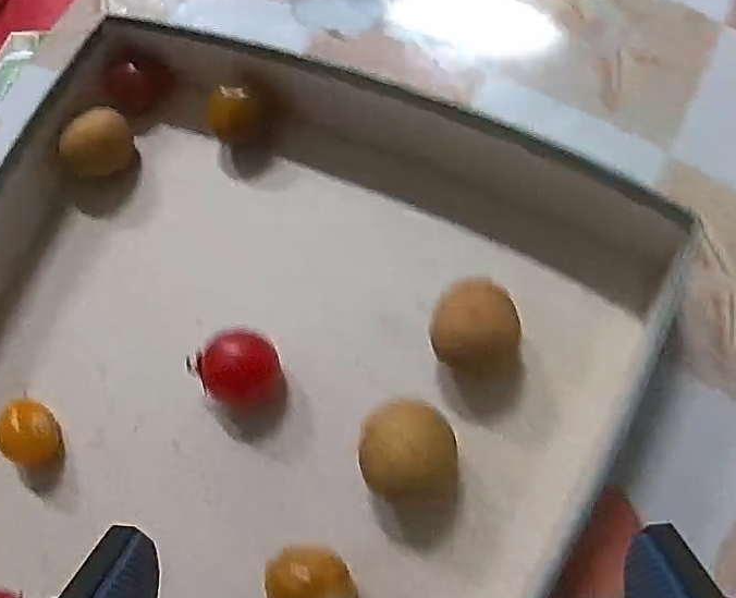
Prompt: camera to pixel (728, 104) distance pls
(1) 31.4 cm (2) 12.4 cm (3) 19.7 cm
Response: (3)

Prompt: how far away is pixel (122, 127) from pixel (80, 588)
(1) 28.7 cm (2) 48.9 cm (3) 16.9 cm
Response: (3)

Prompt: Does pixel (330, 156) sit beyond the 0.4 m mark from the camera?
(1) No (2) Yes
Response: (1)

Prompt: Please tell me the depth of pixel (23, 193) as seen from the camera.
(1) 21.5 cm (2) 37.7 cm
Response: (1)

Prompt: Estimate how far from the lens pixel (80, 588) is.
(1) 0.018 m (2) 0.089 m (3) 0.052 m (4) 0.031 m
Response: (2)

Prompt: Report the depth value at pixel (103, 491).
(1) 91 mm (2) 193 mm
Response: (2)

